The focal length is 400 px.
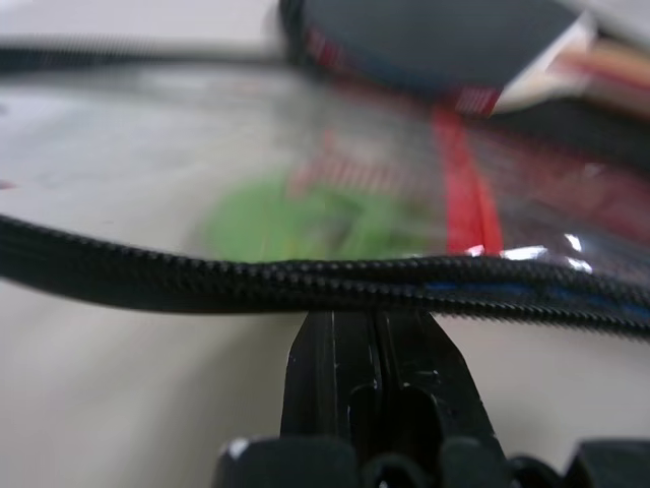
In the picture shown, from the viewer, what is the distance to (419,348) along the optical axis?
6.6 centimetres

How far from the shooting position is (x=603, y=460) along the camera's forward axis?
50 millimetres

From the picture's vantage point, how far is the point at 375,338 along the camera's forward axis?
0.066 meters

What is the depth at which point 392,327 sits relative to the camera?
6.8 cm

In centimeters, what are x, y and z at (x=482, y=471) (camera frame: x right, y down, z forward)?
(2.0, 2.9, 5.0)

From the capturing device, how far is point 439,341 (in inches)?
2.66

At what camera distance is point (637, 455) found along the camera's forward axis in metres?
0.050

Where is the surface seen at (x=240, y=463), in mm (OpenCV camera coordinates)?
(-10, 26, 47)

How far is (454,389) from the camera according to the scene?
2.37 inches

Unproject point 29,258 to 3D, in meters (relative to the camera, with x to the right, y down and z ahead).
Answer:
(-0.060, 0.003, 0.081)

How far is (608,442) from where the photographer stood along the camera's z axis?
5.3 cm

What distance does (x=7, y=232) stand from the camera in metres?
0.081
